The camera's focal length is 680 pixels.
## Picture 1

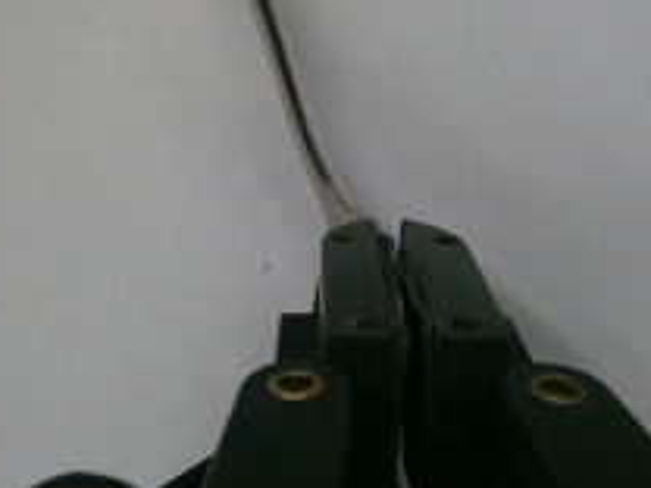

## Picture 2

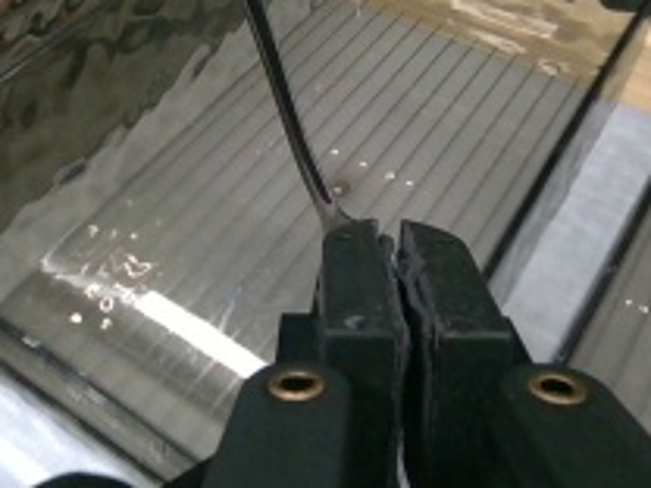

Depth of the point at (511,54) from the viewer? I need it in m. That's 0.315 m.
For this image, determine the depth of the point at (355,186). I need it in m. That's 0.270 m.
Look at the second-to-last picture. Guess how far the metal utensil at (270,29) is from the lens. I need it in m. The depth is 0.150 m.
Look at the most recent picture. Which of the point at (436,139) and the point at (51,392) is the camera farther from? The point at (436,139) is further away.
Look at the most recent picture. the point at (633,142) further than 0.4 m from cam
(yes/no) no
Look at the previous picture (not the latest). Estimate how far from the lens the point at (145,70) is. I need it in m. That's 0.147 m.
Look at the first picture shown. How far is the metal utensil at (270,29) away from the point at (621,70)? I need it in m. My estimate is 0.075 m.
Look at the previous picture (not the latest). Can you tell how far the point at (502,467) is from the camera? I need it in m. Estimated at 0.073 m.
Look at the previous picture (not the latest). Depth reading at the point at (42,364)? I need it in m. Roughly 0.122 m.
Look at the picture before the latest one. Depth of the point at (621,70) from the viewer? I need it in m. 0.141 m, roughly.
